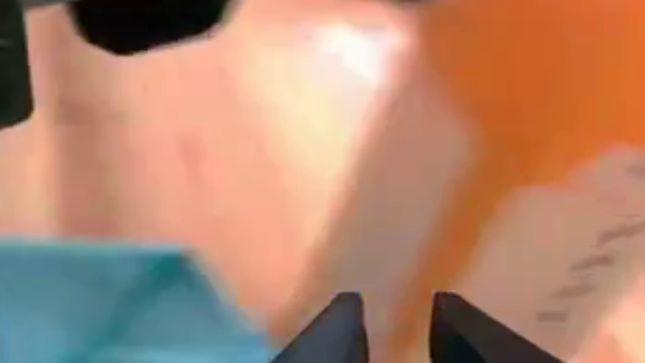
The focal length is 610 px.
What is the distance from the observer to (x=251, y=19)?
401 mm

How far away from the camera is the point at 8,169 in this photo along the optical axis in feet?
0.780

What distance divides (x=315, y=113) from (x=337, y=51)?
0.083m

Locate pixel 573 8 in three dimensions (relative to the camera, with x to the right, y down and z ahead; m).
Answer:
(0.045, -0.031, 0.107)

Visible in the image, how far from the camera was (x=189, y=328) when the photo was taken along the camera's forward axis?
0.199 metres

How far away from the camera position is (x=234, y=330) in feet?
0.674

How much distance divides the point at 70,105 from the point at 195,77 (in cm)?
7.1

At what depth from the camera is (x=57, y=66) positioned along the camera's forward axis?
0.978 ft

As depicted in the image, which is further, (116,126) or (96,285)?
(116,126)

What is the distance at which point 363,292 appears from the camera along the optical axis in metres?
0.158

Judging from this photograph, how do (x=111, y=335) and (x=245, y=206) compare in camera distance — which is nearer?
(x=111, y=335)

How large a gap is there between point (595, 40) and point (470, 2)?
29 millimetres

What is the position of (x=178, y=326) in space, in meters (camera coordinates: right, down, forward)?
(-0.047, 0.047, 0.198)

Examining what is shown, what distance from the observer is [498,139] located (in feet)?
0.393

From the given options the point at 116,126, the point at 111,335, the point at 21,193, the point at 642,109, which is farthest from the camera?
the point at 116,126

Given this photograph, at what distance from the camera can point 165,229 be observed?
238 millimetres

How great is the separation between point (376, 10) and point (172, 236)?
30.6 cm

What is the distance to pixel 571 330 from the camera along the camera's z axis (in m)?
0.146

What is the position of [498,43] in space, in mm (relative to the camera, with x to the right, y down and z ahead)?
(34, -27, 118)

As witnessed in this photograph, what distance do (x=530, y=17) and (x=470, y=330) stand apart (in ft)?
0.200

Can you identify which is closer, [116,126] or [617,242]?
[617,242]

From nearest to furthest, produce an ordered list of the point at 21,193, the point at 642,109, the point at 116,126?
the point at 642,109
the point at 21,193
the point at 116,126

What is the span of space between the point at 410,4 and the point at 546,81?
426 millimetres
